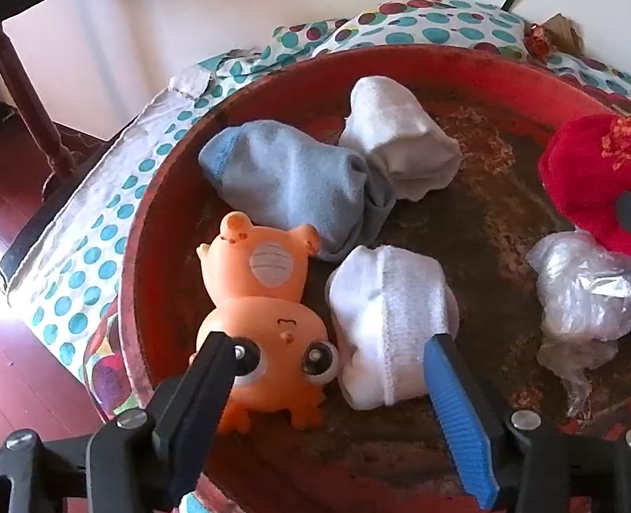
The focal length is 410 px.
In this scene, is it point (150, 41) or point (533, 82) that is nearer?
point (533, 82)

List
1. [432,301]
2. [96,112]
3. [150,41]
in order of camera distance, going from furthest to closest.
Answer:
[96,112] > [150,41] > [432,301]

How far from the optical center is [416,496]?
138 mm

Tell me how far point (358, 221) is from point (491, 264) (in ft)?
0.24

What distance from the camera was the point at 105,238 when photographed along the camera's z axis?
1.392 feet

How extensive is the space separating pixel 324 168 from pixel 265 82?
101mm

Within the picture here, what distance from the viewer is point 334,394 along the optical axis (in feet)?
0.55

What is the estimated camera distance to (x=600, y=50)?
12.53 inches

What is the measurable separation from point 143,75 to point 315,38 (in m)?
0.50

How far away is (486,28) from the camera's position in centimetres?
31.0

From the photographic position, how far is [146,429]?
0.241ft

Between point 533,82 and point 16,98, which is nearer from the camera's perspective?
point 533,82

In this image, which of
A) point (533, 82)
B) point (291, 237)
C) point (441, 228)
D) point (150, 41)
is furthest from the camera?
point (150, 41)

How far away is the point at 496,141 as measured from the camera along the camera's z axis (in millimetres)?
251

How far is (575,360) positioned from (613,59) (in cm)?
37.4

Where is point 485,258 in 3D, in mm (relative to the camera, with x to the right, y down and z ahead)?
(89, 2, 199)

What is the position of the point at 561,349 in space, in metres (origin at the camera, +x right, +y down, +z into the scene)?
(0.107, 0.042, 0.151)

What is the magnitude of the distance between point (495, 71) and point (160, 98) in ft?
1.70

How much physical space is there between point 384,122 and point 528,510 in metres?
0.17

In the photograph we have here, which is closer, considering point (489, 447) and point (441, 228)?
point (489, 447)

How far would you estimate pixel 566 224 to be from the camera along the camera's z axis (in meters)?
0.21

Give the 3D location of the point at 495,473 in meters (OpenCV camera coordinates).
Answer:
(0.034, 0.042, 0.064)

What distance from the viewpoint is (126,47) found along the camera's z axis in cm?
73.0
